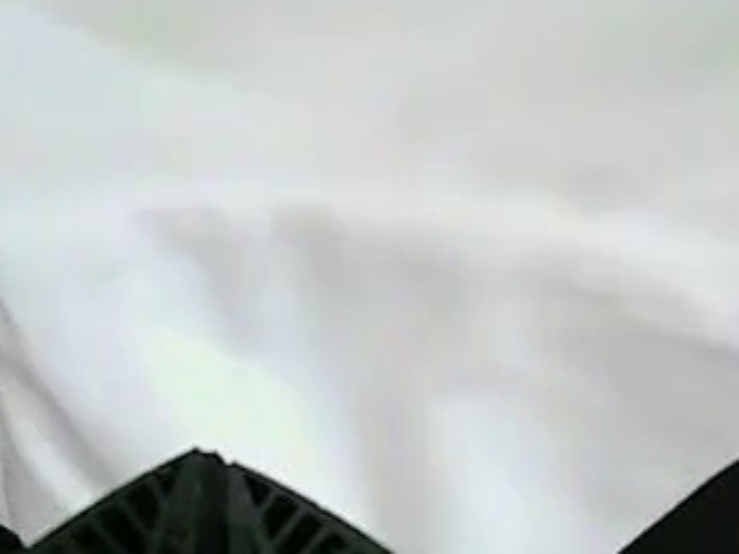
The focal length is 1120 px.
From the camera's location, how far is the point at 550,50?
17.0cm

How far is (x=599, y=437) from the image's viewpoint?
19.2 cm

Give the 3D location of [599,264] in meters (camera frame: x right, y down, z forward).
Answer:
(0.036, -0.002, 0.181)

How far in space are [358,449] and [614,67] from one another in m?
0.073

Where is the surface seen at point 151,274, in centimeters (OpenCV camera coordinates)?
(-3.5, 0.0, 17.6)

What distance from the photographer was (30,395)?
0.581ft

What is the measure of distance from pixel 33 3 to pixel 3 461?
0.250 feet

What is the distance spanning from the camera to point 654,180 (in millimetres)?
177

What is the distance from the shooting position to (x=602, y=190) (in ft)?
0.581

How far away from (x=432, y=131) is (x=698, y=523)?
8.3 cm

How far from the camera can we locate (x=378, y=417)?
0.188m

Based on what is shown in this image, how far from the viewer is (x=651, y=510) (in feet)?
0.646

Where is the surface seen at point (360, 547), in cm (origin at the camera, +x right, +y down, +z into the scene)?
(-0.1, 2.8, 11.4)

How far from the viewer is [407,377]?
0.611 ft

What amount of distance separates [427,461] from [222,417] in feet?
0.118

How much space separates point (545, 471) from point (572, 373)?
19 mm

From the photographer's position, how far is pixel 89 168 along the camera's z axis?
0.563 feet
